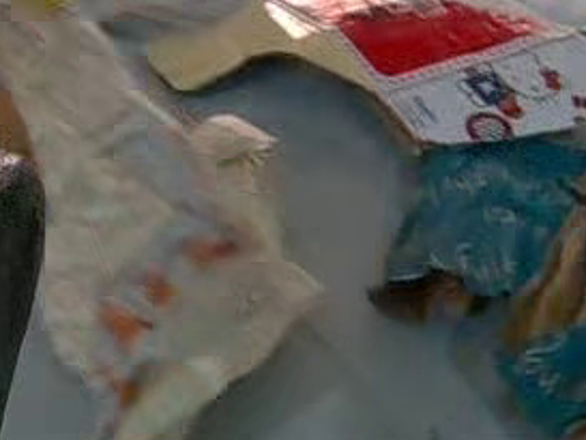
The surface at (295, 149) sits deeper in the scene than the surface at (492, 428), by 8 cm.
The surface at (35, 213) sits 10 cm from the camera.
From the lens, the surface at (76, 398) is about 21 cm away.
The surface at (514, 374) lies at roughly 21 cm from the camera.
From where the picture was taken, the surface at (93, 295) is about 20 cm away.
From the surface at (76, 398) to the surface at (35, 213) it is 12 cm.
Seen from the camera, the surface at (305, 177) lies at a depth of 29 cm.
